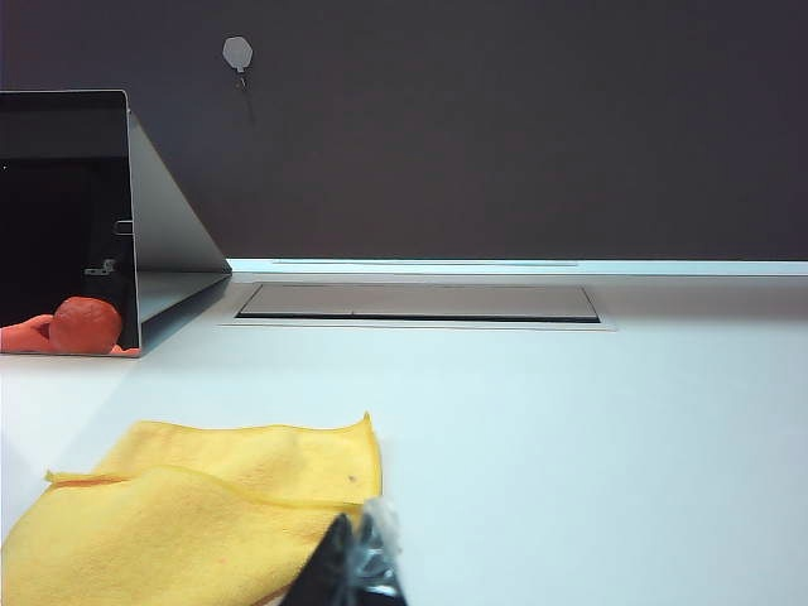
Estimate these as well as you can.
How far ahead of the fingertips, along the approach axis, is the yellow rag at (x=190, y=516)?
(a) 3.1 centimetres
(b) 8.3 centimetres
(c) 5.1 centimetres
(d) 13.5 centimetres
d
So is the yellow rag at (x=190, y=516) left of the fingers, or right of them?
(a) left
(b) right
a
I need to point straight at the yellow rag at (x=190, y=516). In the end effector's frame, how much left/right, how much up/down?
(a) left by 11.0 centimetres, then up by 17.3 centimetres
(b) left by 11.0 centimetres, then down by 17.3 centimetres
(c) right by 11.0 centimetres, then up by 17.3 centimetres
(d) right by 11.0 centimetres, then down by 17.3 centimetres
b
